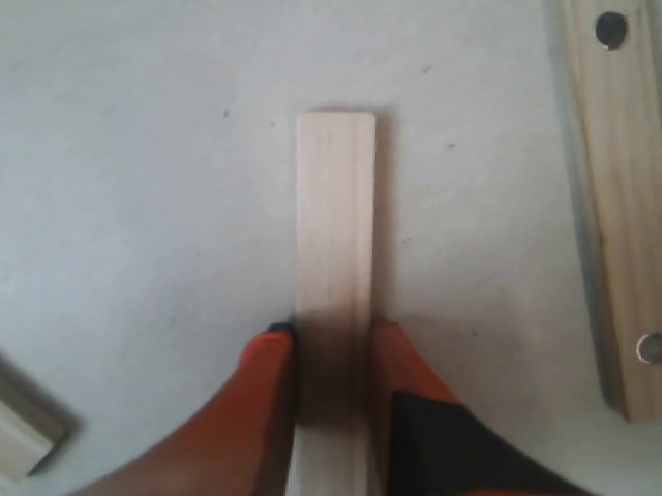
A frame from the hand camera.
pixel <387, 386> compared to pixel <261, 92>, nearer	pixel <387, 386>
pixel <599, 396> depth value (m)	0.127
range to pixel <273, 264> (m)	0.120
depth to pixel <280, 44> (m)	0.114
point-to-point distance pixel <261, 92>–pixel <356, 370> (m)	0.064
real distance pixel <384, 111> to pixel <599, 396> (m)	0.088
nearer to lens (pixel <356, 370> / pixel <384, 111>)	pixel <356, 370>
